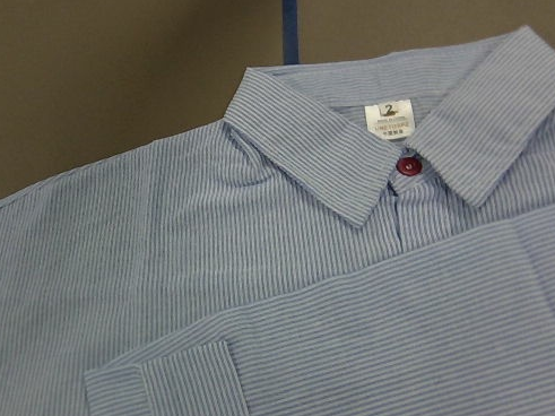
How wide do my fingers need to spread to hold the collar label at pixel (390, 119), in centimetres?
That'd be about 2.5 cm.

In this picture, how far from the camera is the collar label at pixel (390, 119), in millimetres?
301 mm.

